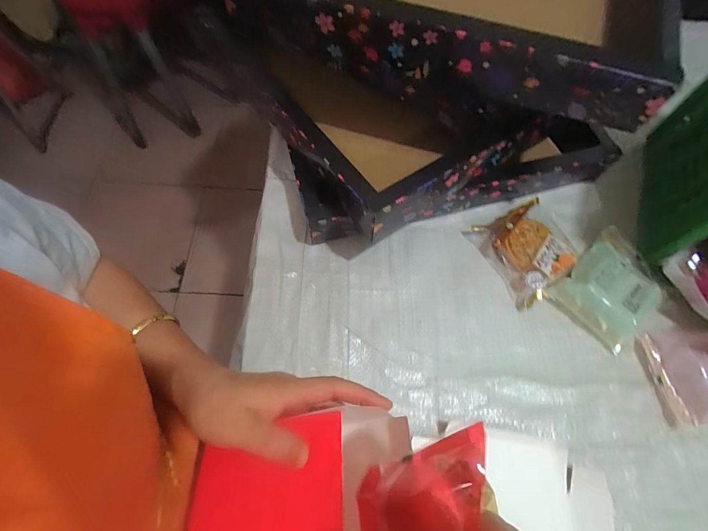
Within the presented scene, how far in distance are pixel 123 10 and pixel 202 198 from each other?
60.9cm

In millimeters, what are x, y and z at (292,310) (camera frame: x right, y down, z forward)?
(-74, 54, 427)

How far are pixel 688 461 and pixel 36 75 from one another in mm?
1870

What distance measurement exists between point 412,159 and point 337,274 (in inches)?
6.86

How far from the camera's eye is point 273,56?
0.472 meters

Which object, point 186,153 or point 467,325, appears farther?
point 186,153

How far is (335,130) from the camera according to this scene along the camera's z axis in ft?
1.574

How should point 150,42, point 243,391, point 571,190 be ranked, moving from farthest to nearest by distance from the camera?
point 150,42 → point 571,190 → point 243,391

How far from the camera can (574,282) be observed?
0.430 m

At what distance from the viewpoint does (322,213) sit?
1.455ft

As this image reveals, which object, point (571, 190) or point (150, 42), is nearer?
point (571, 190)

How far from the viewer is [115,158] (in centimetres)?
134.5

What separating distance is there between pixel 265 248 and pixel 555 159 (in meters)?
0.389

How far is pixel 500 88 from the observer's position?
1.141 feet

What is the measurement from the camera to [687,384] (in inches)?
15.04

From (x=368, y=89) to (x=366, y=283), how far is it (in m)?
0.239

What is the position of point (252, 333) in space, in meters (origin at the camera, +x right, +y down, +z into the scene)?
(-0.118, 0.079, 0.414)

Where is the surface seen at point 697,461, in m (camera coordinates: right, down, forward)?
(0.358, 0.205, 0.373)

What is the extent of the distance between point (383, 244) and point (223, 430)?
0.300 metres

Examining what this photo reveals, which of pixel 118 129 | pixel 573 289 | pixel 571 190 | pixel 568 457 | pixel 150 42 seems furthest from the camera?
pixel 118 129

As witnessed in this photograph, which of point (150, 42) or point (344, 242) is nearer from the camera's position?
point (344, 242)

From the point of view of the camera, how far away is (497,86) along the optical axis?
0.347 metres

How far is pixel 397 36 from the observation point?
33.6cm
